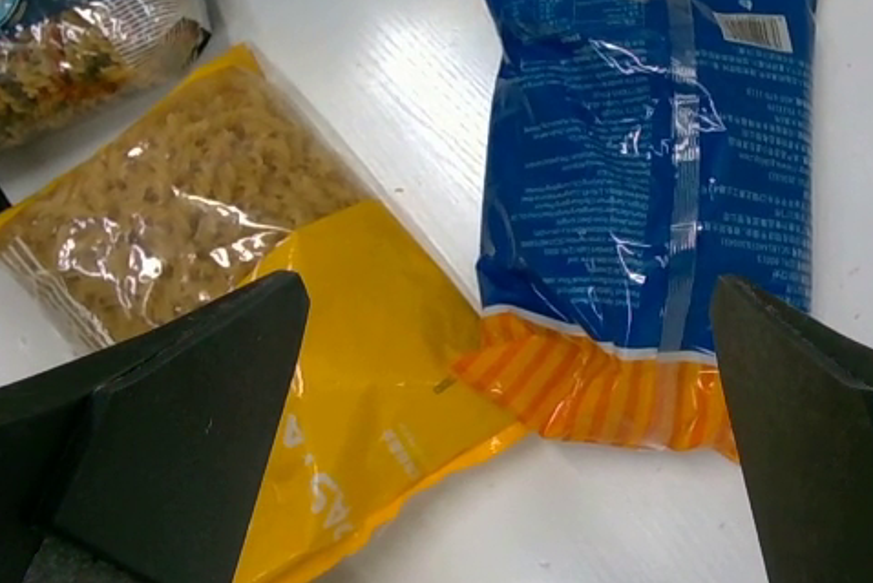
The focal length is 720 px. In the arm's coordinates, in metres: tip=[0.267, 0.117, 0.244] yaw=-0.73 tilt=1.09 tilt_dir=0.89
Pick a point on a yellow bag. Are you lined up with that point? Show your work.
Yellow bag: at (380, 423)
Where the gripper would land if it went straight down: (566, 328)
Gap right in the picture ≈ -0.085 m
Gap up in the picture ≈ -0.043 m
Picture right, in the arm's axes = (cos(yaw), sin(yaw)) = (cos(-0.73), sin(-0.73)) = (0.745, -0.667)
Picture up, in the arm's axes = (-sin(yaw), cos(yaw)) = (0.667, 0.745)
Move = gap right · picture right + gap up · picture up = -0.085 · (0.745, -0.667) + (-0.043) · (0.667, 0.745) = (-0.092, 0.025) m
Target = tip + move = (0.267, 0.117) + (-0.092, 0.025) = (0.175, 0.142) m
Length of the move = √((-0.092)² + 0.025²) = 0.095 m
Lined up (within 0.02 m)? 0.095 ≥ 0.02, so no
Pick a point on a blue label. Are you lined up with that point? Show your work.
Blue label: at (596, 130)
Where the gripper would land if it went straight down: (566, 328)
Gap right in the picture ≈ 0.015 m
Gap up in the picture ≈ 0.093 m
Picture right, in the arm's axes = (cos(yaw), sin(yaw)) = (cos(-0.73), sin(-0.73)) = (0.745, -0.667)
Picture up, in the arm's axes = (-sin(yaw), cos(yaw)) = (0.667, 0.745)
Move = gap right · picture right + gap up · picture up = 0.015 · (0.745, -0.667) + 0.093 · (0.667, 0.745) = (0.073, 0.059) m
Target = tip + move = (0.267, 0.117) + (0.073, 0.059) = (0.340, 0.176) m
Length of the move = √(0.073² + 0.059²) = 0.094 m
Lined up (within 0.02 m)? 0.094 ≥ 0.02, so no
